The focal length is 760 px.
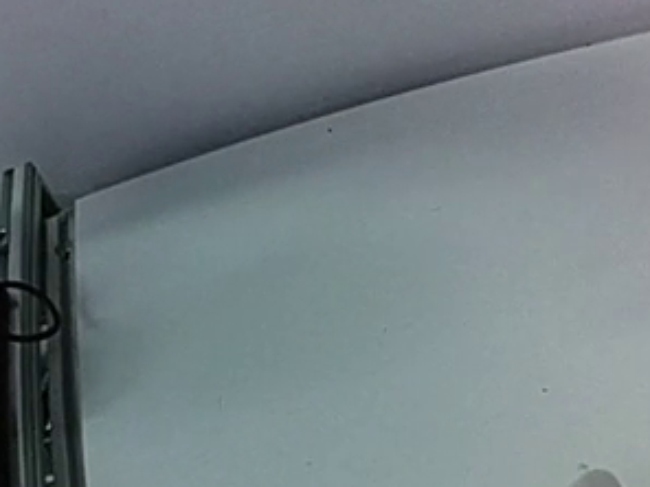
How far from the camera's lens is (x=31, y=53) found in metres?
0.465

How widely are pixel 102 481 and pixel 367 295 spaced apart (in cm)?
18.5

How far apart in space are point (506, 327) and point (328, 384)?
0.102m

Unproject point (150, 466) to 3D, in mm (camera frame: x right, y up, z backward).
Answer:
(-96, -121, -393)

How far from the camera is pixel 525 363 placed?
1.266 ft

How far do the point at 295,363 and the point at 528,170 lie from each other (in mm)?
192

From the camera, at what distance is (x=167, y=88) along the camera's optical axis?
51.1 centimetres

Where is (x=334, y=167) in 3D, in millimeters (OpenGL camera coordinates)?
(7, 50, -501)

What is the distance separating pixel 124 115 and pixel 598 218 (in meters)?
0.325

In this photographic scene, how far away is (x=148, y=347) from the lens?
44.2 centimetres

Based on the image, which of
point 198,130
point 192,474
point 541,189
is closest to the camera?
point 192,474

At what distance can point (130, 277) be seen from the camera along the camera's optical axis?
1.577 ft

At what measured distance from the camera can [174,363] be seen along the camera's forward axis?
17.00 inches

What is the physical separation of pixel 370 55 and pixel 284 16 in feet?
0.233

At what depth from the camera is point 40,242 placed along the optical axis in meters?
0.512

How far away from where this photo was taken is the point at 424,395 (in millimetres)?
387

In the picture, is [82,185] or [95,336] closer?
[95,336]

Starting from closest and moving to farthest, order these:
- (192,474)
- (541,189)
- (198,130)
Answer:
1. (192,474)
2. (541,189)
3. (198,130)

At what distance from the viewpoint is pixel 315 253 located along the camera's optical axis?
0.461m

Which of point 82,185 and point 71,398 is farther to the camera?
point 82,185

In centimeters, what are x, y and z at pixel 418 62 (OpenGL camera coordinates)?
(6.7, 13.2, -53.7)

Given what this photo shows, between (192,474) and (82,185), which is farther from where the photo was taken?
(82,185)

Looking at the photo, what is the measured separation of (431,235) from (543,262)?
2.73 inches
